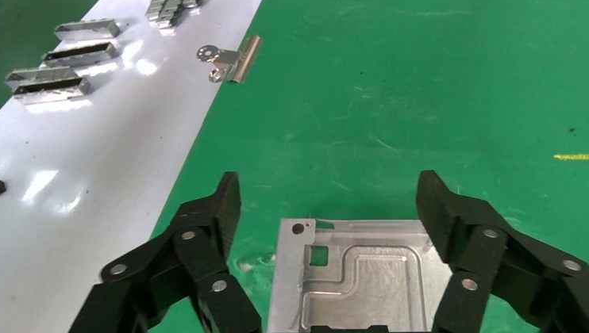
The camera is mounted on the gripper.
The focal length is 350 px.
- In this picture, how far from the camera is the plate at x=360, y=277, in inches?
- Roughly 9.4 in.
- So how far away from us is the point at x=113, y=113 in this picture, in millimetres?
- 534 mm.
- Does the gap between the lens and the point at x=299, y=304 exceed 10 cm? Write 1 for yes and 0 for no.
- 1
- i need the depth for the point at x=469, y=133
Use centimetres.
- Estimated at 28.5 cm.
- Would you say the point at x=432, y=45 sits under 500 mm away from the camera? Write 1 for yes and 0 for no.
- 1
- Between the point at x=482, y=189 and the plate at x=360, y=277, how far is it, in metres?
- It comes to 0.116 m.
